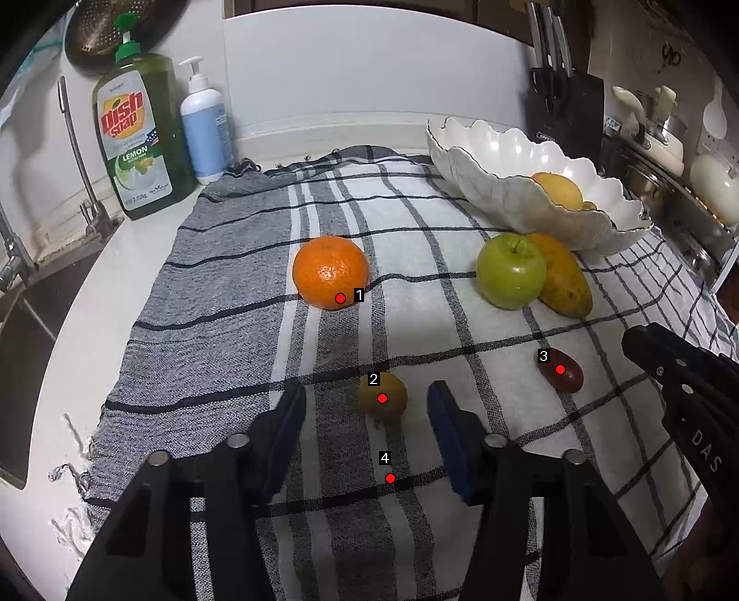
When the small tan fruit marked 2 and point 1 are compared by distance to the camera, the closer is the small tan fruit marked 2.
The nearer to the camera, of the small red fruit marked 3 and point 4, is point 4.
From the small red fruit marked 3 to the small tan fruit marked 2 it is 10 cm.
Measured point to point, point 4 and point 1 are 10 cm apart.
